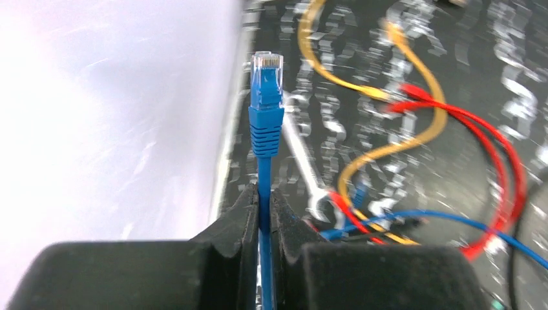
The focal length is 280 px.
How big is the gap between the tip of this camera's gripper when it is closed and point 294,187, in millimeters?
287

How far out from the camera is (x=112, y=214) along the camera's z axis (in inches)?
14.18

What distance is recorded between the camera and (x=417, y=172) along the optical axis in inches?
14.28

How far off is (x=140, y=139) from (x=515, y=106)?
47.7cm

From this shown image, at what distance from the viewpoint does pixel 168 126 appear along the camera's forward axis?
1.404 feet

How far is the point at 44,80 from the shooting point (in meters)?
0.279

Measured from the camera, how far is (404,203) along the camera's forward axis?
364mm

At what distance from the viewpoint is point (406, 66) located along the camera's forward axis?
39.0 cm

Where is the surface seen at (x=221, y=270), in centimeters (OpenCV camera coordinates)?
(-0.8, 1.9, 4.6)

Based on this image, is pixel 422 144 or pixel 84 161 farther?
pixel 422 144

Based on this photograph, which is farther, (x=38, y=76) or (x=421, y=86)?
(x=421, y=86)

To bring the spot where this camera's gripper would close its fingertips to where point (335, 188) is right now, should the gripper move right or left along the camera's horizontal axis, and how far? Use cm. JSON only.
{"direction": "right", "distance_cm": 9.9}

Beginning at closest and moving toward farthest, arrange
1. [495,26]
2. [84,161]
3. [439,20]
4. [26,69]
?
[26,69] → [84,161] → [495,26] → [439,20]

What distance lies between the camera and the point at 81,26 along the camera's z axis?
30.3cm

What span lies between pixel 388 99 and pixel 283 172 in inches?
7.33

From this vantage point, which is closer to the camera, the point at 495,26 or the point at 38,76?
the point at 38,76

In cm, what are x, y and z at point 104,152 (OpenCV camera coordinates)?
(-20.2, -0.6, 34.1)

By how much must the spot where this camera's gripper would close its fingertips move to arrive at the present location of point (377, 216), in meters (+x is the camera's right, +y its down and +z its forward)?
(0.148, 0.061, 0.225)

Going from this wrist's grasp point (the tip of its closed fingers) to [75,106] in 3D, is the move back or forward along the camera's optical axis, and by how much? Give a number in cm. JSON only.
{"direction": "forward", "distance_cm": 15.7}

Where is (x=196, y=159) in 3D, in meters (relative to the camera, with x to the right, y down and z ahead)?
(-0.127, 0.004, 0.492)

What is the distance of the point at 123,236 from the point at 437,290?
41.9 cm

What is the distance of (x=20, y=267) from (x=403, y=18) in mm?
559

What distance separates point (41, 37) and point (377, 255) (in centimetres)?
36.1

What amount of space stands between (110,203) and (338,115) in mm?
338

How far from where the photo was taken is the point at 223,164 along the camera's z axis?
0.500 metres

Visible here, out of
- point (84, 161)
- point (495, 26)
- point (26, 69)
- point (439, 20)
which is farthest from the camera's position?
point (439, 20)

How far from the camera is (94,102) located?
32.4 centimetres
